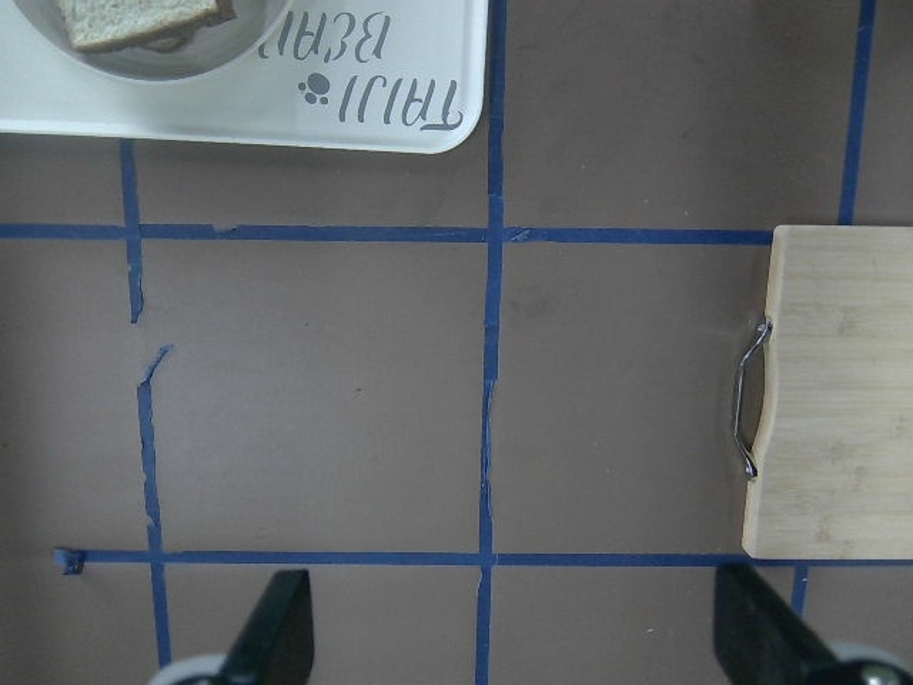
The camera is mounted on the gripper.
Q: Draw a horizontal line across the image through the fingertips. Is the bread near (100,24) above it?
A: Yes.
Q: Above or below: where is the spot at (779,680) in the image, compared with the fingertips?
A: The spot at (779,680) appears below the fingertips in the image.
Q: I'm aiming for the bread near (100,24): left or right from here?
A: In this image, the bread near (100,24) sits on the gripper's left.
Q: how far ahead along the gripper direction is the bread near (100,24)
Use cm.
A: The fingertips would come level with the bread near (100,24) after a forward move of 25.6 centimeters.
